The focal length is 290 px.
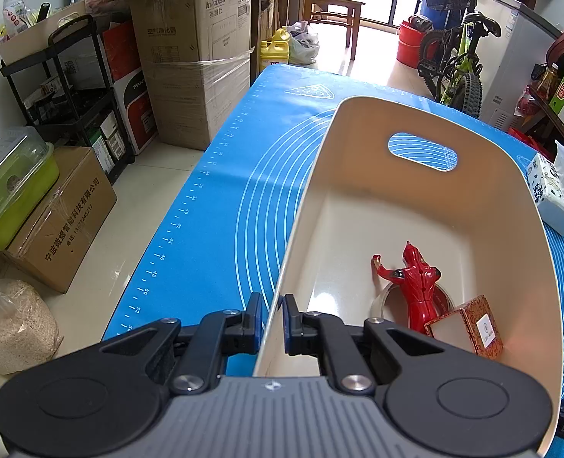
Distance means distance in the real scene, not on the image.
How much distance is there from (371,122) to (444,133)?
75 mm

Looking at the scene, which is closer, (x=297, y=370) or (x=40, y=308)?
(x=297, y=370)

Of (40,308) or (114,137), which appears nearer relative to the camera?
(40,308)

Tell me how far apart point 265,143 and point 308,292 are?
0.21 meters

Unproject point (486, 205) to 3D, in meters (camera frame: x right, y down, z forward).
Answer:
(0.219, -0.026, 0.248)

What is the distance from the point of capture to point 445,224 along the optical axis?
29.3 centimetres

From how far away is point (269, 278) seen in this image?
0.25m

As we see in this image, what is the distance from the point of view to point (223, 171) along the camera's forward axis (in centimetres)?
32.4

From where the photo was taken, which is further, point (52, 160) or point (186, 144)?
point (186, 144)

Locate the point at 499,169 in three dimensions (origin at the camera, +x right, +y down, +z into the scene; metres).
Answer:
(0.219, -0.060, 0.222)

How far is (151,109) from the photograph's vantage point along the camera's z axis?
920 mm

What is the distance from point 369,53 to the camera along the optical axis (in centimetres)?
173.9

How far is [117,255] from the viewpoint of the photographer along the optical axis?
2.395 feet

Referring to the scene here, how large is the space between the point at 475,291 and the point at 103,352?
306 mm

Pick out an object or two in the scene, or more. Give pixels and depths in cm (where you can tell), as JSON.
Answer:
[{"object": "cream bin", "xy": [354, 126], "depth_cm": 25.4}, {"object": "tape roll", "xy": [379, 307], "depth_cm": 23.0}, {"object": "patterned red box", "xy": [472, 327], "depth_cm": 15.8}, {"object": "bicycle", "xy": [453, 58], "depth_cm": 74.5}, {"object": "black shelf", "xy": [69, 81]}]

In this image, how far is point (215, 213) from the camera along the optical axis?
289 millimetres

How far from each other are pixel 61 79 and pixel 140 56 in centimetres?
29.0

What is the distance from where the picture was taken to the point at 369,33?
2083 mm
